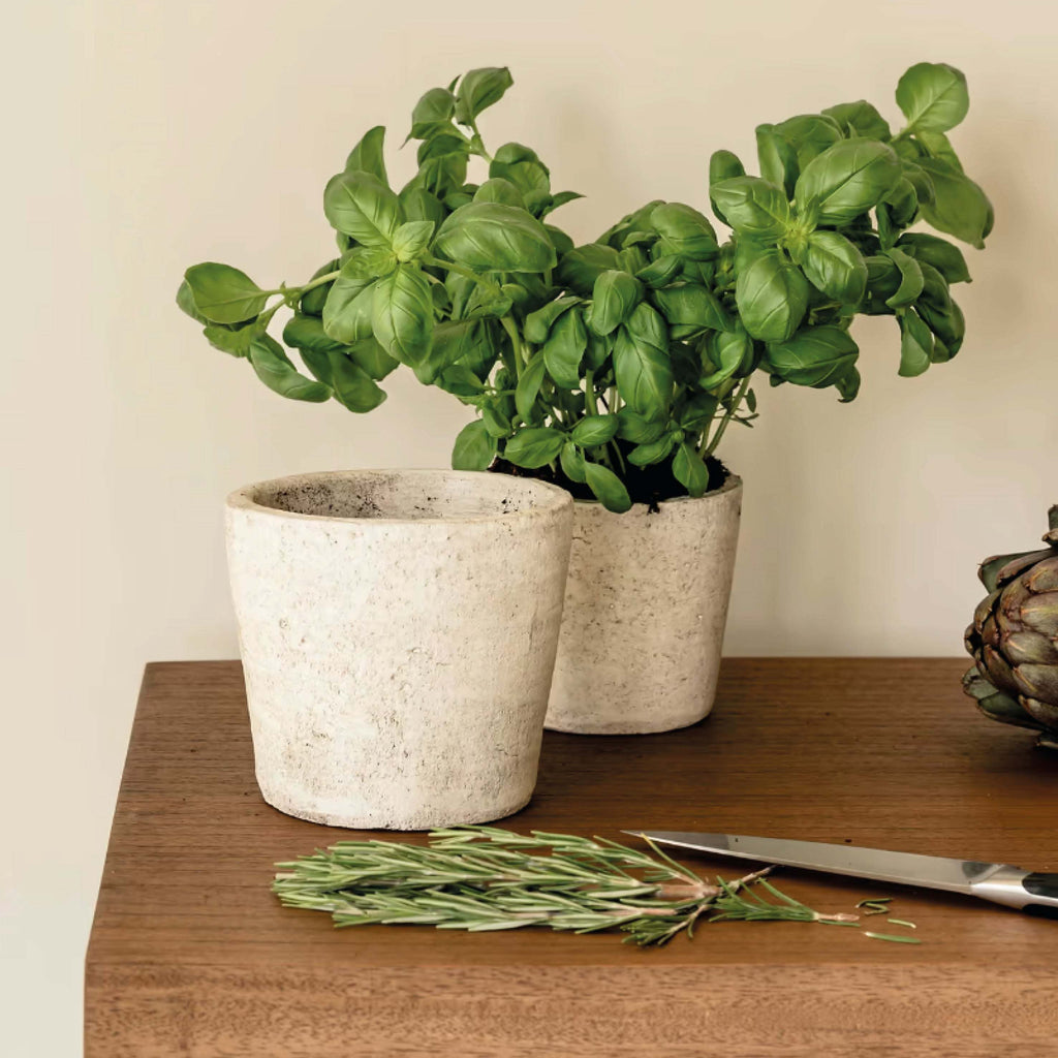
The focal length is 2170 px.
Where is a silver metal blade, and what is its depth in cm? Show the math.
Position in the image: (836, 860)
Edge pixels: (626, 831), (998, 869)
Apparent size = √((998 - 626)² + (869 - 831)²) = 374 px
Actual size ≈ 14.2 cm
Depth = focal length · actual size / apparent size = 2170 · 14.2 / 374 = 82.4 cm
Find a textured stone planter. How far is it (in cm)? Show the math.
Position in the image: (398, 640)
Edge pixels: (389, 827), (407, 471)
Apparent size = √((407 - 389)² + (827 - 471)²) = 356 px
Actual size ≈ 14.0 cm
Depth = focal length · actual size / apparent size = 2170 · 14.0 / 356 = 85.3 cm
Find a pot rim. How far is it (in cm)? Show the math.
Position in the image: (526, 486)
Edge pixels: (227, 495), (570, 498)
Apparent size = √((570 - 227)² + (498 - 495)²) = 343 px
Actual size ≈ 14.1 cm
Depth = focal length · actual size / apparent size = 2170 · 14.1 / 343 = 89.2 cm
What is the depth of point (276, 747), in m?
0.876
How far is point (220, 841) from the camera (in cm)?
86.1
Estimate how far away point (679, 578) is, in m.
0.987
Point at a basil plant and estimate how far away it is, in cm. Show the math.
Position in the image: (621, 298)
Edge pixels: (209, 336), (983, 240)
Apparent size = √((983 - 209)² + (336 - 240)²) = 780 px
Actual size ≈ 33.1 cm
Depth = focal length · actual size / apparent size = 2170 · 33.1 / 780 = 92.1 cm
